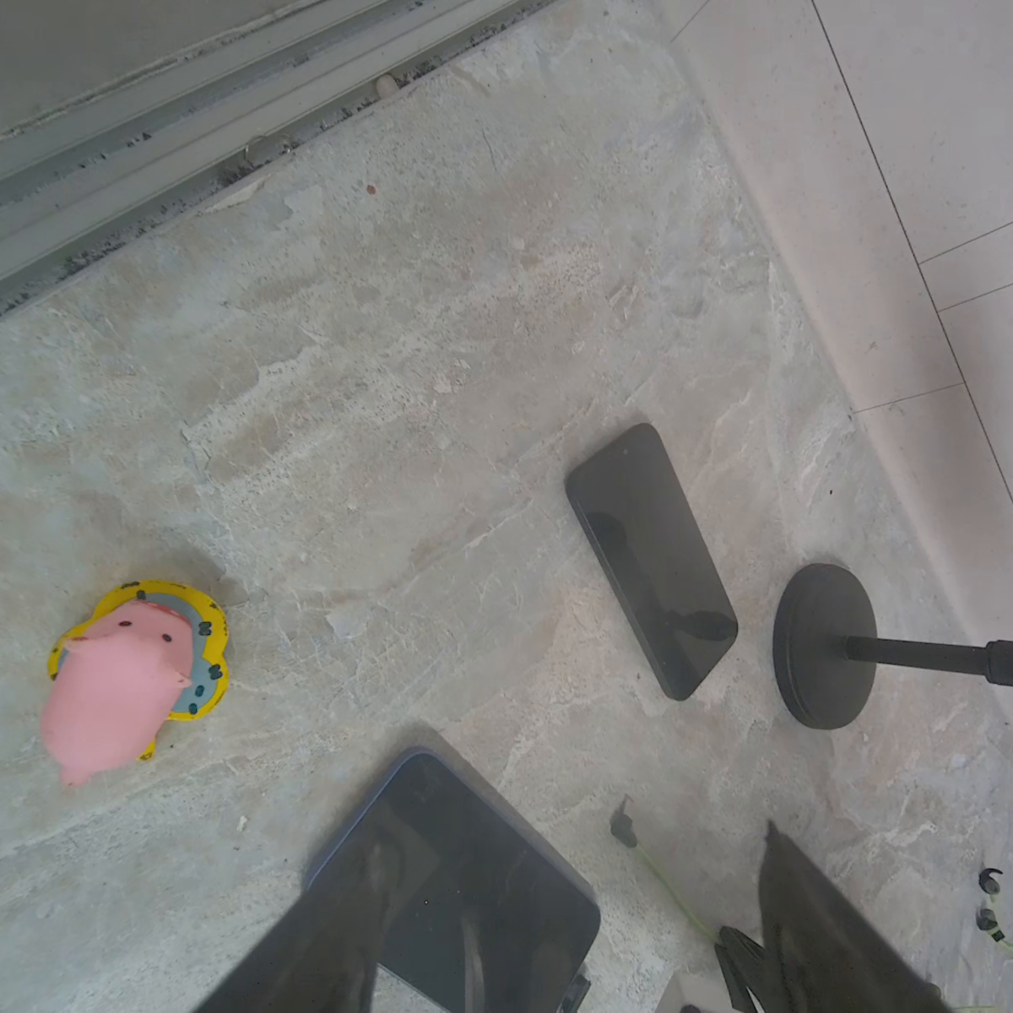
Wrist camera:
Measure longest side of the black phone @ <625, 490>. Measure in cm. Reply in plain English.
It comes to about 14.2 centimeters.
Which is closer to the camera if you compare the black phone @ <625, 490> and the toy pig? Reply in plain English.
The toy pig sits closer.
